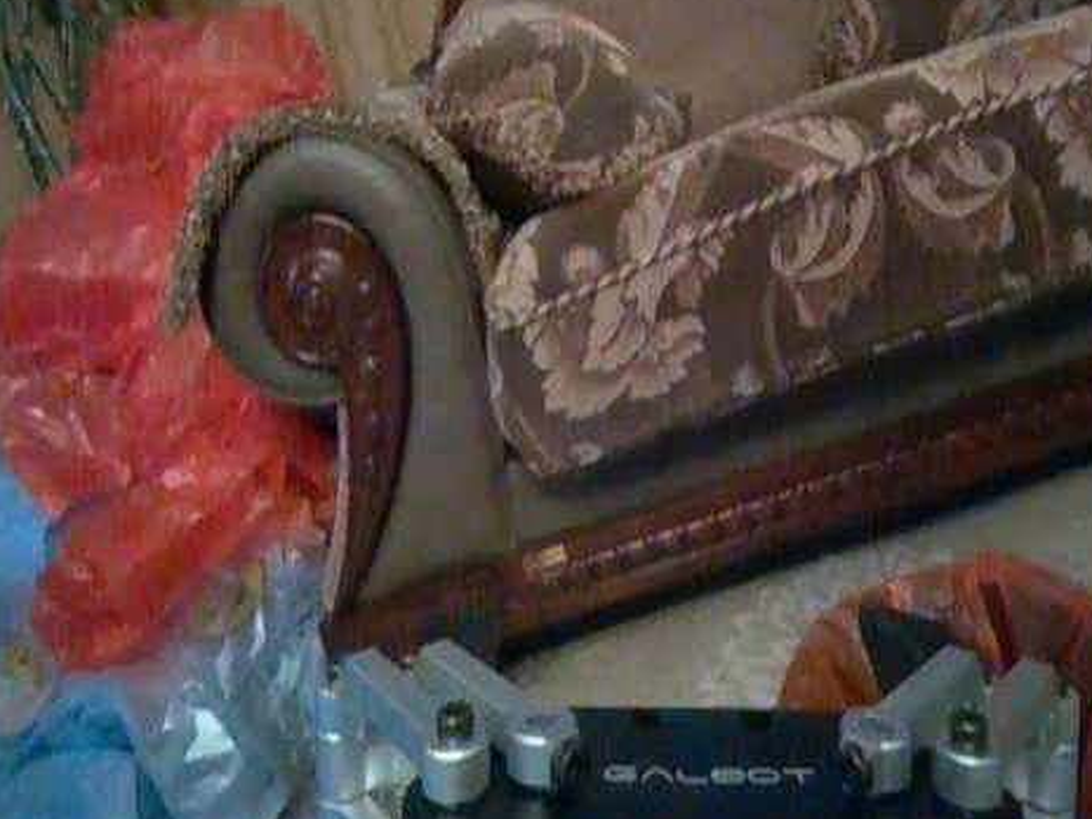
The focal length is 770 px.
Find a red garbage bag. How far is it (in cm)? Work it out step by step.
Position in the image: (168, 467)
Endpoints: (140, 21), (148, 647)
Size in pixels = sqrt((148 - 140)**2 + (647 - 21)**2) = 626 px
Physical size ~ 88.9 cm
Depth = focal length * physical size / size in pixels = 770 * 88.9 / 626 = 109.3 cm
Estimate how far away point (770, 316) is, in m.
0.864
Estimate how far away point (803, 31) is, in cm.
161.6
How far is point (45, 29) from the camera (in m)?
1.551
